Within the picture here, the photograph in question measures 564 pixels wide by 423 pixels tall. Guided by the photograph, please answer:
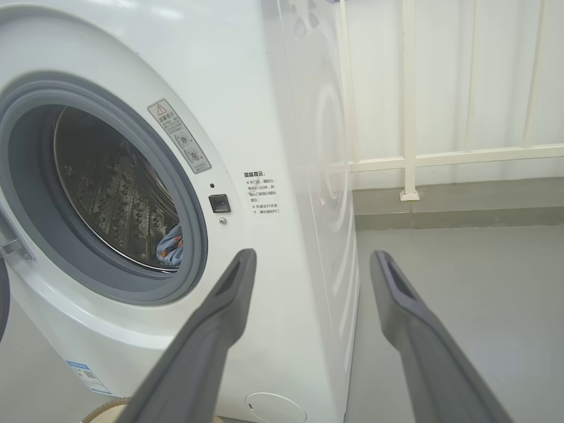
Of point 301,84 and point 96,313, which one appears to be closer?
point 301,84

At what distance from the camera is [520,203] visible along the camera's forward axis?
0.96 m

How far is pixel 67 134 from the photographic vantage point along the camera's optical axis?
51.8cm

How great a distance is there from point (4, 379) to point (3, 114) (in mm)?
845

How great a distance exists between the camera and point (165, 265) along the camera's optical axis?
1.850 feet

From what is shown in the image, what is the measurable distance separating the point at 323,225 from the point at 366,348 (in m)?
0.42

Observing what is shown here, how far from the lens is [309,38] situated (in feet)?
1.21

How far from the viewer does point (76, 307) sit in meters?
0.53

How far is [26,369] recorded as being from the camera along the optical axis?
0.82 metres

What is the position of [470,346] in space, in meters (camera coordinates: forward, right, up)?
(0.581, 0.420, -0.302)

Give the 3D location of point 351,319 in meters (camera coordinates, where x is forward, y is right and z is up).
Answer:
(0.624, 0.156, -0.246)

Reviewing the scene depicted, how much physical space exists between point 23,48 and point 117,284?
0.34 metres

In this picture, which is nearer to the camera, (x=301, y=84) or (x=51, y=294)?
(x=301, y=84)

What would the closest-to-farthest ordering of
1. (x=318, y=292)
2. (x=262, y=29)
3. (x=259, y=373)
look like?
(x=262, y=29), (x=318, y=292), (x=259, y=373)

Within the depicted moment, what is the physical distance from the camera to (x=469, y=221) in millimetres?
1014

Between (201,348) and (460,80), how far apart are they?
125.8 cm

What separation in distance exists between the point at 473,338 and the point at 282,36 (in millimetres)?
714

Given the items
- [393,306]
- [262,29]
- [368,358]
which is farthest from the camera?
[368,358]

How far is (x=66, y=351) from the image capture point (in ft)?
1.97

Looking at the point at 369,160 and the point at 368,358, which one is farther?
the point at 369,160

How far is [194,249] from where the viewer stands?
387mm

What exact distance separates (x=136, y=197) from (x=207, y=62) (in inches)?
23.81

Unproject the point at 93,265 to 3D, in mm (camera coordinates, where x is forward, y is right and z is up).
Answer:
(515, -327, -94)
